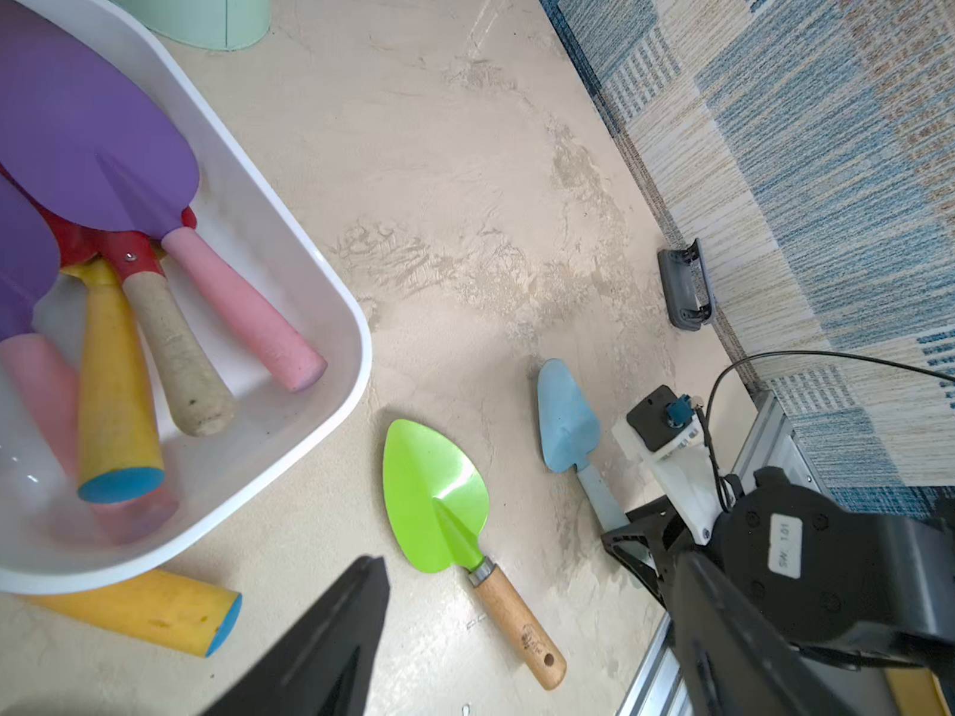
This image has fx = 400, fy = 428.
If one person said the purple shovel at <88, 145> is left of the green shovel at <434, 485> and another said the green shovel at <434, 485> is left of the purple shovel at <88, 145>, which claim would be wrong, the first claim or the second claim?
the second claim
A shout from the camera bounces off each object. Which of the purple shovel at <88, 145> or the green shovel at <434, 485> sends its echo back quicker?
the purple shovel
An arm moving in from the image's right side grabs the first object it reaches horizontally. Which is it, the purple shovel at <88, 145> or the green shovel at <434, 485>?
the green shovel
Scrolling through this picture from its lower end, which of the purple shovel at <88, 145> or the green shovel at <434, 485> do you come across first?
the green shovel
